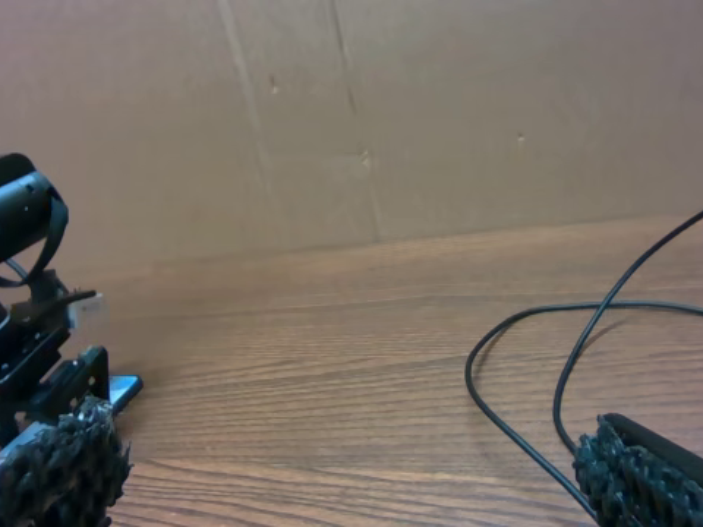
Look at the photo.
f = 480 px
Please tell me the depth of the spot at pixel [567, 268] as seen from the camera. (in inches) 19 in.
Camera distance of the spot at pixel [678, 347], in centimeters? 35 cm.
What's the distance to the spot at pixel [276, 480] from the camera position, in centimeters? 33 cm.
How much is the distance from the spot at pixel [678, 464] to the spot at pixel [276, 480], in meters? 0.30 m.
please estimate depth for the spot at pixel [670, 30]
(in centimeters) 47 cm.
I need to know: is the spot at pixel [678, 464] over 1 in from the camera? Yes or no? Yes.
